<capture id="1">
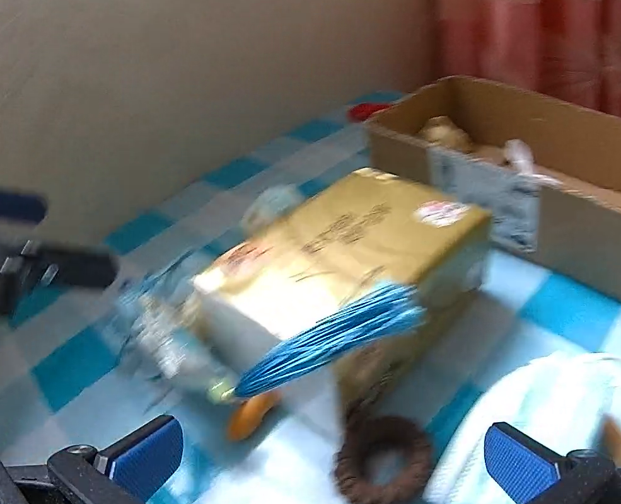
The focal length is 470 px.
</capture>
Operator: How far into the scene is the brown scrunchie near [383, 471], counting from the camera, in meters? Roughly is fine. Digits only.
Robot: 0.19
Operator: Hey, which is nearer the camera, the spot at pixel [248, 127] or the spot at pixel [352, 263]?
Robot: spot at pixel [352, 263]
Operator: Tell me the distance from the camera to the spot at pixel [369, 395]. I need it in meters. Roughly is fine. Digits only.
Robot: 0.20
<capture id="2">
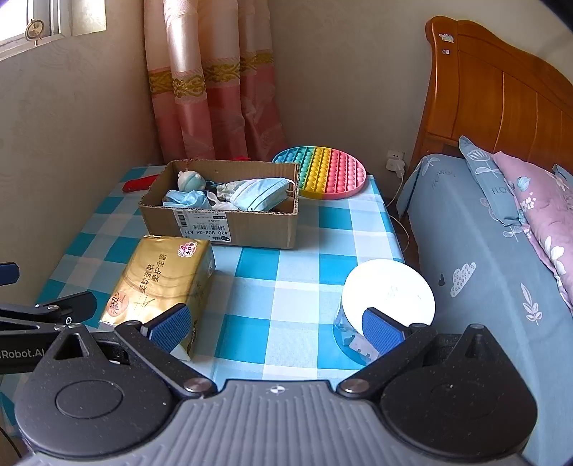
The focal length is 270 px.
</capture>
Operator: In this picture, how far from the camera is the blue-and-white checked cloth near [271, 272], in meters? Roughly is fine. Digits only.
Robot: 0.36
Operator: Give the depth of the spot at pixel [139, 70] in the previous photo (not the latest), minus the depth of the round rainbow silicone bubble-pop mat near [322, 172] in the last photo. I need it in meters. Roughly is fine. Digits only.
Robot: -0.14
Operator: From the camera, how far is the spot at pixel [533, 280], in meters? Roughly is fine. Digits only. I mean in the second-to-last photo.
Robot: 0.28
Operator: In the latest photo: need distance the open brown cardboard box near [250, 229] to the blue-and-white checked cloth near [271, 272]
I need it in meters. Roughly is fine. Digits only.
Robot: 0.06
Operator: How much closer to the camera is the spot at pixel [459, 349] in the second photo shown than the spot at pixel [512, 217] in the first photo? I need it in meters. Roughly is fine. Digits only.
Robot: 0.22
